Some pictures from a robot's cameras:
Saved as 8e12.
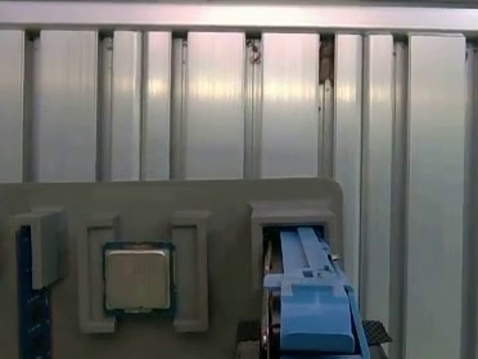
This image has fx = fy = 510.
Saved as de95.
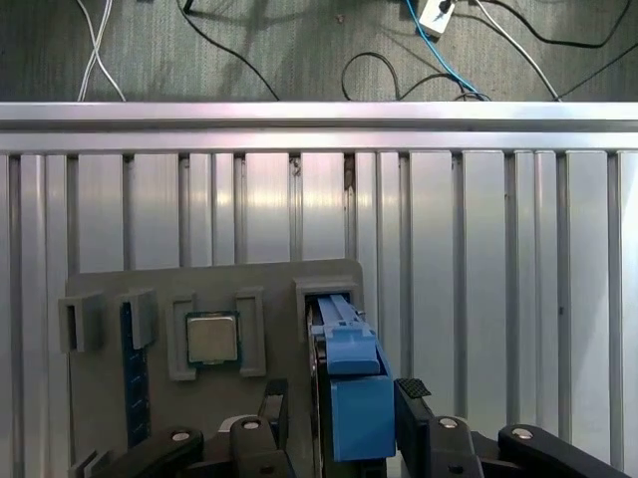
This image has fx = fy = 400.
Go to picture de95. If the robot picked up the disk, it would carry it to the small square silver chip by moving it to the left in the frame.
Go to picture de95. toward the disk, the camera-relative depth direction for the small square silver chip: closer
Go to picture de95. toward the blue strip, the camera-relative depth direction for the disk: farther
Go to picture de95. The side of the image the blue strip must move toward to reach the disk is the right.
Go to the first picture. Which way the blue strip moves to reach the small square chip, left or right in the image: right.
